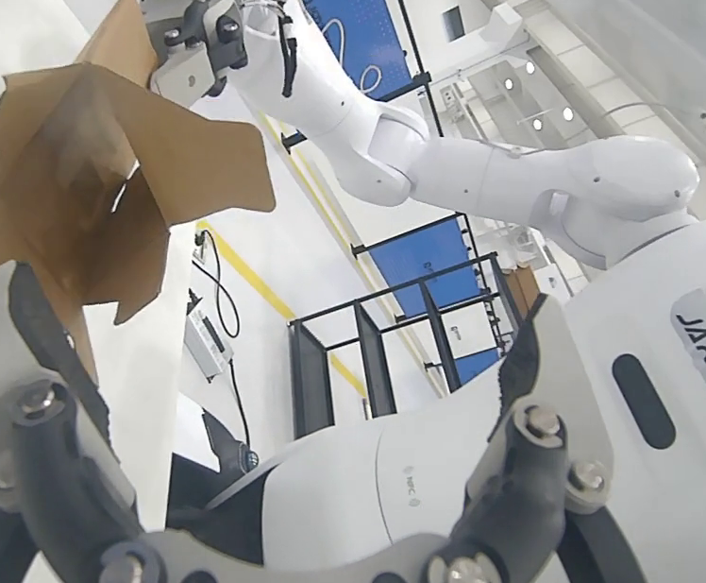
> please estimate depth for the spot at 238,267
Close to 202.3cm.
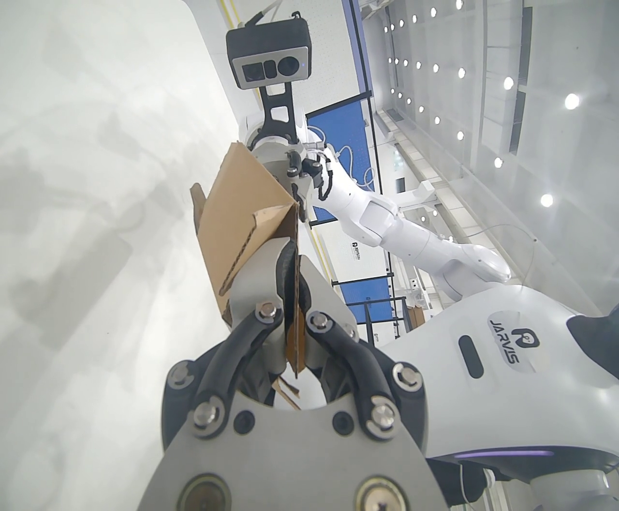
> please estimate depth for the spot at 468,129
Close to 451.5cm.
